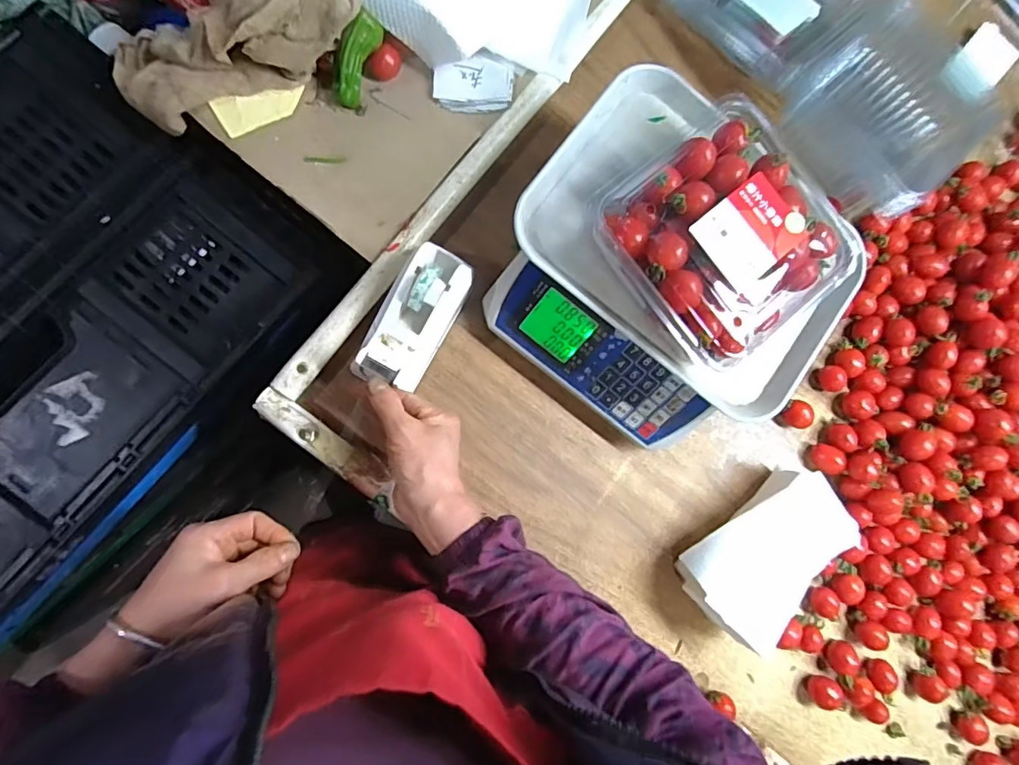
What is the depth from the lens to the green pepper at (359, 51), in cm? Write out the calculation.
Edges: (370, 13), (340, 106)
Actual size across the view ≈ 9.3 cm
Apparent size = √((370 − 340)² + (106 − 13)²) = 98 px
Focal length ≈ 520 px
Depth = focal length × actual size / apparent size = 520 × 9.3 / 98 = 49.3 cm
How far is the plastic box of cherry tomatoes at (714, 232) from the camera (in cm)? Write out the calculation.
Edges: (658, 157), (791, 321)
Actual size across the view ≈ 16.9 cm
Apparent size = √((791 − 658)² + (321 − 157)²) = 211 px
Depth = focal length × actual size / apparent size = 520 × 16.9 / 211 = 41.6 cm
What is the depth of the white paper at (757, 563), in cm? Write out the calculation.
Edges: (708, 617), (838, 496)
Actual size across the view ≈ 17.5 cm
Apparent size = √((838 − 708)² + (617 − 496)²) = 178 px
Depth = focal length × actual size / apparent size = 520 × 17.5 / 178 = 51.1 cm
